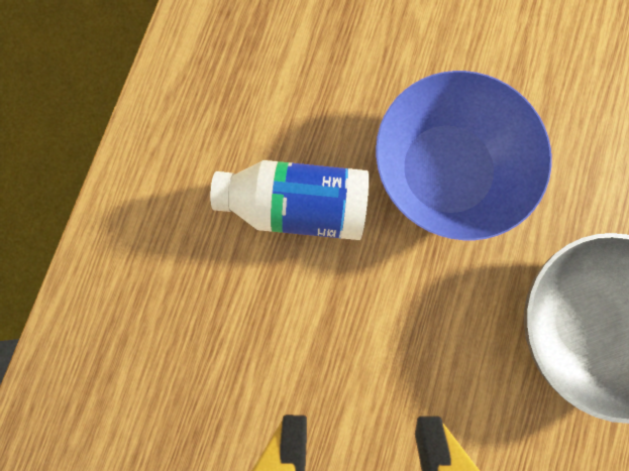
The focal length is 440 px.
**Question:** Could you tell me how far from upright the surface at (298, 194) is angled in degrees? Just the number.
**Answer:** 84

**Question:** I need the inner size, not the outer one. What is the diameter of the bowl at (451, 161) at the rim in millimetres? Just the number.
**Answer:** 132

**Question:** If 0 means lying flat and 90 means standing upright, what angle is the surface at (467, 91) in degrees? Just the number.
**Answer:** 55

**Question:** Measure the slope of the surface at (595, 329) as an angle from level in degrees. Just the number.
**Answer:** 0

